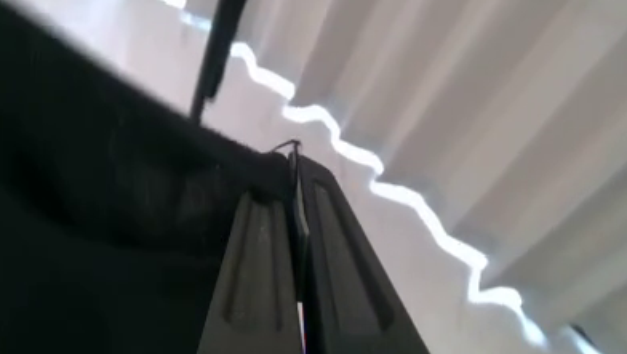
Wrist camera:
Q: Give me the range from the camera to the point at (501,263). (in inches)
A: 57.1
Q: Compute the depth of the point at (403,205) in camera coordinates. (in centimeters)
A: 160.7
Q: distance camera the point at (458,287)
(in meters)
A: 1.467
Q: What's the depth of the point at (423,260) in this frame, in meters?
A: 1.485
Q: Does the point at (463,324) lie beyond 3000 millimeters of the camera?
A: no
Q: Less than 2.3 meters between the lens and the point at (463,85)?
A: yes
